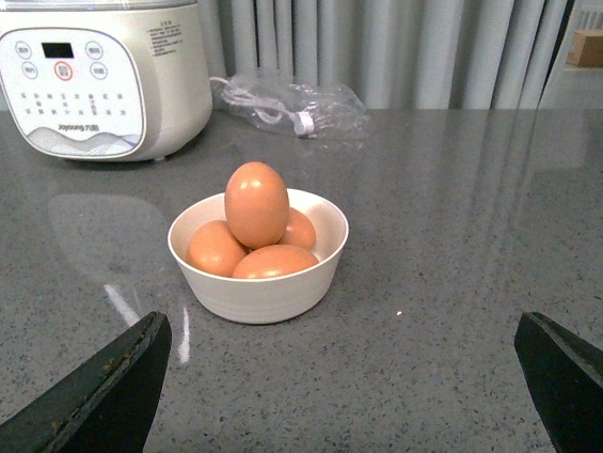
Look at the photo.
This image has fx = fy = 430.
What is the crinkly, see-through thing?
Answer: A clear plastic bag
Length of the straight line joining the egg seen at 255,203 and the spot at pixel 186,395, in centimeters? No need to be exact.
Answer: roughly 11 centimetres
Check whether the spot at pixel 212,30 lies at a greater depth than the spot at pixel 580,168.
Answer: yes
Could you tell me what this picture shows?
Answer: A dark speckled tabletop holds a white bowl of brown eggs, with a white kitchen appliance and a clear plastic bag behind it, and dark gripper fingers show at the lower edges.
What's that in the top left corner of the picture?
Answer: It's a white kitchen appliance with a small display and round buttons, which looks like a rice cooker.
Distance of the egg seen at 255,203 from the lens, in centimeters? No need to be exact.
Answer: roughly 26 centimetres
